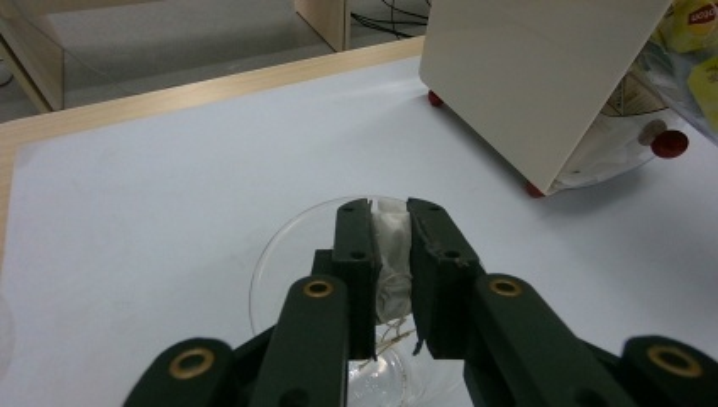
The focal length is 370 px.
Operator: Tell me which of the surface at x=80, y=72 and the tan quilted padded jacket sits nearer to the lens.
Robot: The camera can't see the tan quilted padded jacket from here.
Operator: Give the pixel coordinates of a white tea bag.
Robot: x=390, y=258
